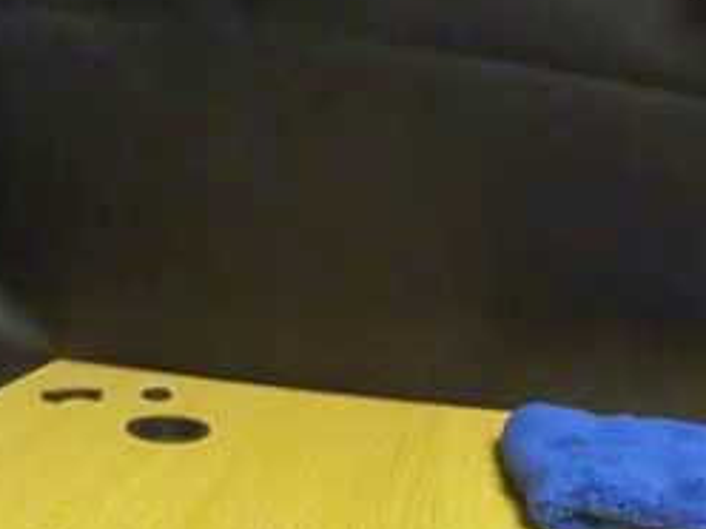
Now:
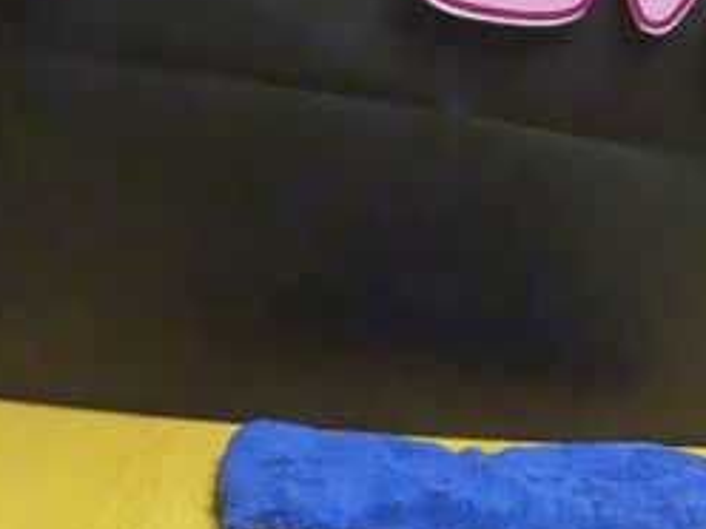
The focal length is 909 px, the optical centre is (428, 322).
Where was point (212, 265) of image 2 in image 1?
[494, 249]
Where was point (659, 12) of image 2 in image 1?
out of view
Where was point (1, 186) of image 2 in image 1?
[281, 165]
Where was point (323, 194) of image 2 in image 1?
[608, 181]
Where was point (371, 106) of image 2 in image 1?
[656, 95]
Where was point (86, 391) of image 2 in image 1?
[356, 372]
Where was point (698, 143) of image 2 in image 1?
out of view
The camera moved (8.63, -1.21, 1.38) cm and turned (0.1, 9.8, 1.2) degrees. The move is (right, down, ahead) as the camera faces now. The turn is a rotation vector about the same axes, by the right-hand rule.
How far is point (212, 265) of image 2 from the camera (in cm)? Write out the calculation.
Match in image 1: (494, 249)
Lens distortion: too large to triangulate
Depth ≈ 61.3 cm
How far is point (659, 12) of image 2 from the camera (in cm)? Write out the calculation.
Match in image 1: out of view, so can't triangulate
Depth ≈ 58.0 cm
